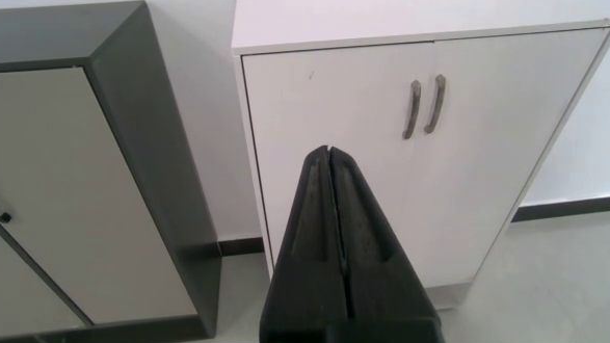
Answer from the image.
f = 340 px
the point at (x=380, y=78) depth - 465 mm
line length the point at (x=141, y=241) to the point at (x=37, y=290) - 274 mm
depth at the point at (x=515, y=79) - 491 mm
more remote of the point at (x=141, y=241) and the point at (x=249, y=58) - the point at (x=141, y=241)
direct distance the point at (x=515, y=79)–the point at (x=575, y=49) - 83 mm
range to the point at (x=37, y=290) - 677 mm
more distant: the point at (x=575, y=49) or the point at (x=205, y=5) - the point at (x=205, y=5)
